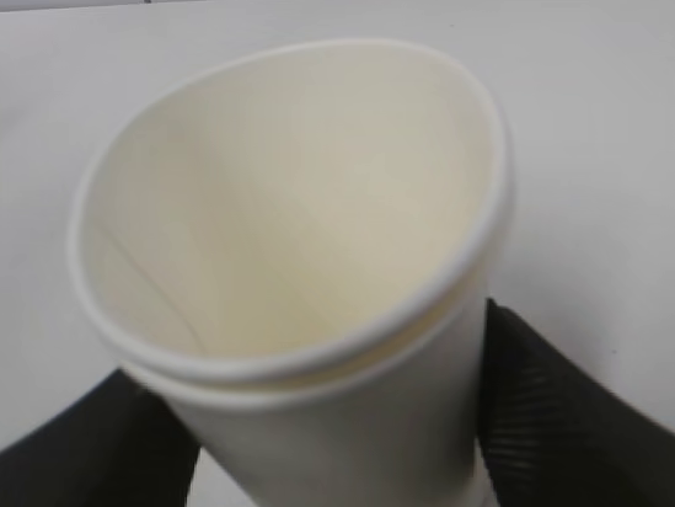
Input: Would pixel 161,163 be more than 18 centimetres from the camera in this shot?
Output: No
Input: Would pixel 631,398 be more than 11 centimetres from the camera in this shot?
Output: Yes
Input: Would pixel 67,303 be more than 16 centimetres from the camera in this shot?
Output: Yes
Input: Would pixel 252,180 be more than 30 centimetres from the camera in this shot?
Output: No
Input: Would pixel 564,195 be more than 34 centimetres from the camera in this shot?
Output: No
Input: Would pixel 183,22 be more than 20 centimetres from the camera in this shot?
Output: Yes
